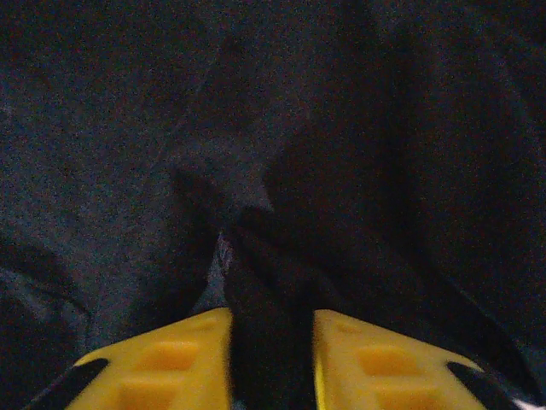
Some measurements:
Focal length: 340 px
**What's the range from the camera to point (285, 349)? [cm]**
Along the camera's viewing axis, point (285, 349) is 8.8 cm out.

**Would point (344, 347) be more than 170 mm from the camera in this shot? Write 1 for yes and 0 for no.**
0

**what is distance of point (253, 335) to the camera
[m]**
The camera is separated from point (253, 335) by 0.086 m.

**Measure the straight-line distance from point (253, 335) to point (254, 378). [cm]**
The Euclidean distance from point (253, 335) to point (254, 378) measures 1.1 cm.

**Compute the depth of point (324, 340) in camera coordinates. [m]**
The camera is separated from point (324, 340) by 0.074 m.

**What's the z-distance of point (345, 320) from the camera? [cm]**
The estimated depth of point (345, 320) from the camera is 8.2 cm.

